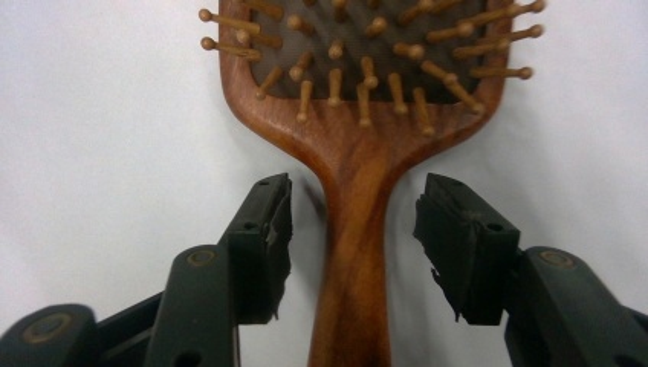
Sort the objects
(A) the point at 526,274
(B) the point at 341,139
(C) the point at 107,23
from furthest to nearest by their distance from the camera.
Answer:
1. (C) the point at 107,23
2. (B) the point at 341,139
3. (A) the point at 526,274

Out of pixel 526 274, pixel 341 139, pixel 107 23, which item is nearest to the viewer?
pixel 526 274

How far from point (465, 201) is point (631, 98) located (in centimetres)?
8.4

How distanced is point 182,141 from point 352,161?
6.0cm

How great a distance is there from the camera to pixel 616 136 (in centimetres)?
11.1

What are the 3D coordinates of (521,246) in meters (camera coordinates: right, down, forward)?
(0.068, 0.022, 0.114)

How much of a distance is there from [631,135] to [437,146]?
0.255 ft

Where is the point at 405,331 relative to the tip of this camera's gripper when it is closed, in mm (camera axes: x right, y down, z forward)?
(20, 45, 3)

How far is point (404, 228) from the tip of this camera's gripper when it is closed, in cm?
2.1

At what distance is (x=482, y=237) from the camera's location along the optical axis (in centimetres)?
6.6

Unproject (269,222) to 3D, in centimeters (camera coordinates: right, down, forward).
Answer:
(-1.1, 0.8, 7.1)

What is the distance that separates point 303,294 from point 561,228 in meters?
0.091

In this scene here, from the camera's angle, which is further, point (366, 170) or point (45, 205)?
point (45, 205)

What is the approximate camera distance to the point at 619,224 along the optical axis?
11.3 cm

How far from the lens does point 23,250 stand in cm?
11.2

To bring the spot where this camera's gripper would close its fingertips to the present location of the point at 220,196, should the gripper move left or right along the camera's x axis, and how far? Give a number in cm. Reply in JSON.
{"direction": "left", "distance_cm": 4.3}

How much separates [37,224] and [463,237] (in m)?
0.133

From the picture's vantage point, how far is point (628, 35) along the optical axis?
108 millimetres

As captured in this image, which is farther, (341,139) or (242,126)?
(242,126)

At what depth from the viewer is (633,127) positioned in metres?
0.110

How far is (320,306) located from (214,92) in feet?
0.244

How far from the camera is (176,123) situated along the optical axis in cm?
10.9

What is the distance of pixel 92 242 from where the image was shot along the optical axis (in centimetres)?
11.2

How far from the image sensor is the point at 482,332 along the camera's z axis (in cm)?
11.6

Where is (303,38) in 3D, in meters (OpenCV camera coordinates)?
(-0.005, -0.033, 0.077)

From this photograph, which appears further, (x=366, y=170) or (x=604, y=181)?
(x=604, y=181)

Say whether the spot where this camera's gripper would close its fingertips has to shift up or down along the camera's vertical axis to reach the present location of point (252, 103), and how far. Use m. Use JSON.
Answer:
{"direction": "up", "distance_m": 0.027}
